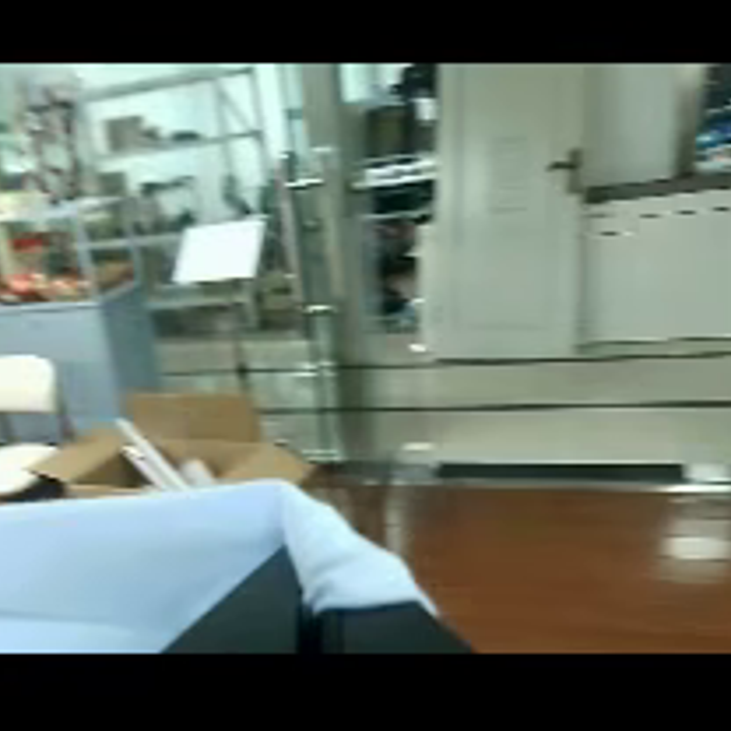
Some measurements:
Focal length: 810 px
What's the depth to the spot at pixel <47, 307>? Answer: 2543 mm
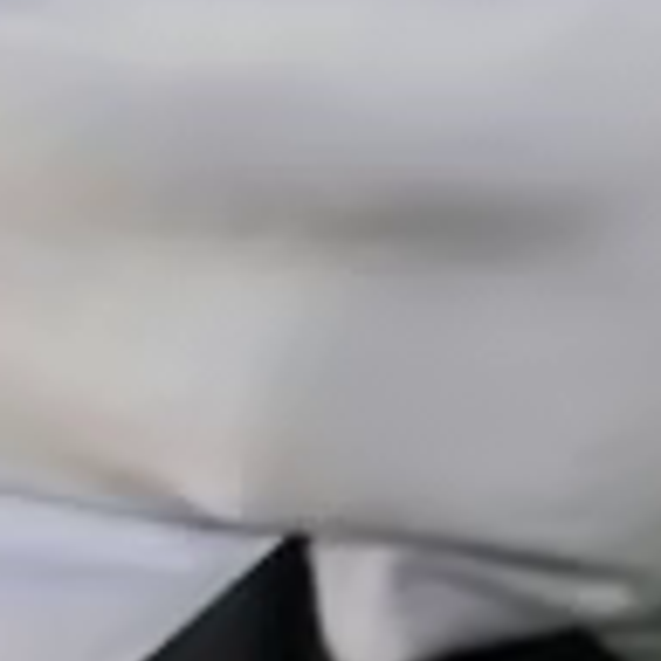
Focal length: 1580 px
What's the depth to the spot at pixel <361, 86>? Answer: 125 mm
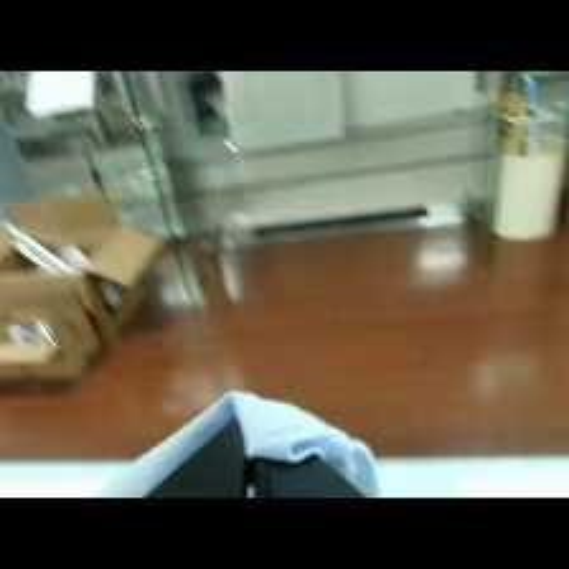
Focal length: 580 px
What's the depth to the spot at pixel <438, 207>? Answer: 2985 mm
